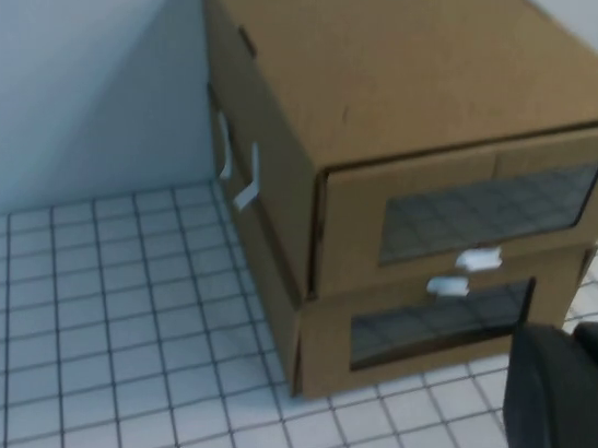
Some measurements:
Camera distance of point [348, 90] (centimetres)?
About 50.0 centimetres

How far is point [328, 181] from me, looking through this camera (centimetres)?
About 43.8 centimetres

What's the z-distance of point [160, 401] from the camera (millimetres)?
About 618 millimetres

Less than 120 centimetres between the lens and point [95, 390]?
Yes

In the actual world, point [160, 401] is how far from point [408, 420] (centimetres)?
About 23.0 centimetres

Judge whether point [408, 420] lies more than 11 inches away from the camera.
Yes

